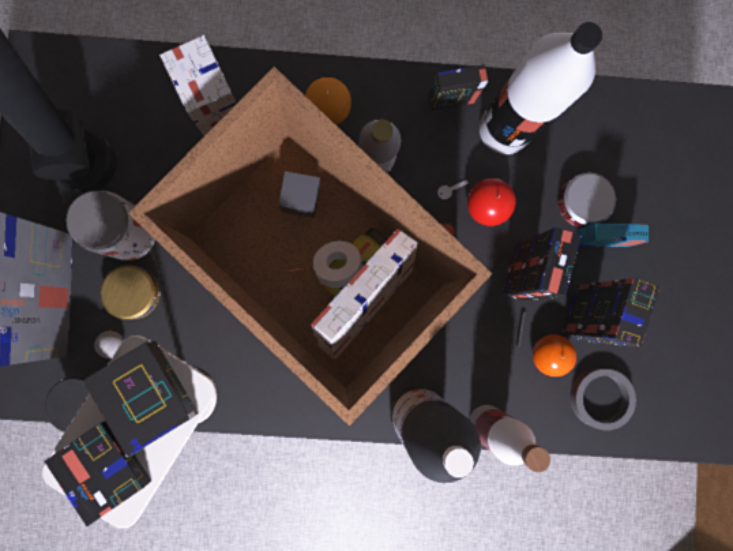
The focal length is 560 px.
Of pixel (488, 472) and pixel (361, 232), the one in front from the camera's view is pixel (361, 232).
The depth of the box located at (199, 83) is 75.7 cm.
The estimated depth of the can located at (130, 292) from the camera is 86.0 cm.
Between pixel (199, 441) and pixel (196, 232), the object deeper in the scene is pixel (199, 441).
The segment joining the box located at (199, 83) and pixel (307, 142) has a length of 17.6 cm.
